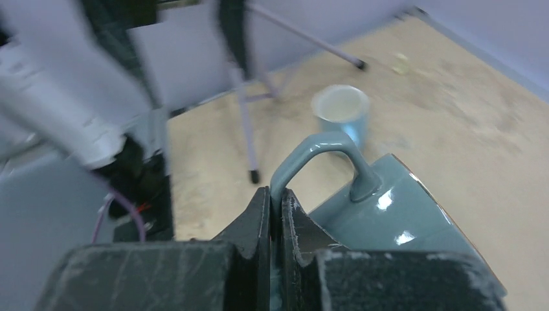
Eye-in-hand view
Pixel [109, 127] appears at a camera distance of 469 mm.
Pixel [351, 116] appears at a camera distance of 437 mm.
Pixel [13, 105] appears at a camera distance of 362 mm.
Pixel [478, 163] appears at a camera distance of 450 mm.
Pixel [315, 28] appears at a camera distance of 748 mm.
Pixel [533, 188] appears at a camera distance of 407 mm.
